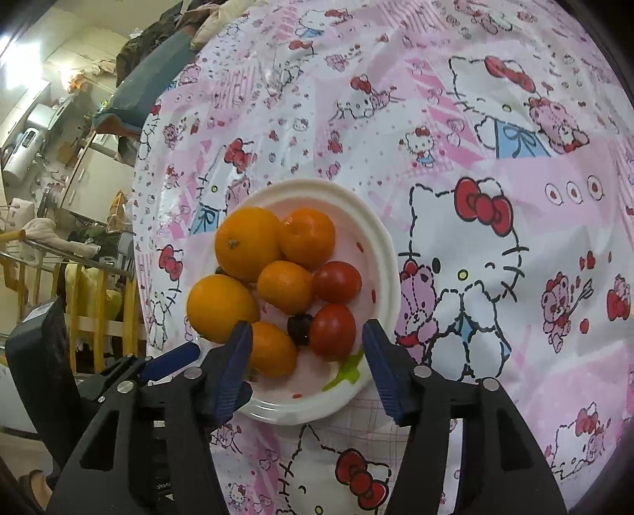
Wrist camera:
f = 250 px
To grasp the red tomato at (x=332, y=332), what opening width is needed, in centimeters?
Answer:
Looks like 3.0 centimeters.
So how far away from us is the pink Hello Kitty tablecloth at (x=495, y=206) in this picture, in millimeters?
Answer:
118 millimeters, roughly.
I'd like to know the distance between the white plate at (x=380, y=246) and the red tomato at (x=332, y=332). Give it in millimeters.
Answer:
Estimated: 62 millimeters.
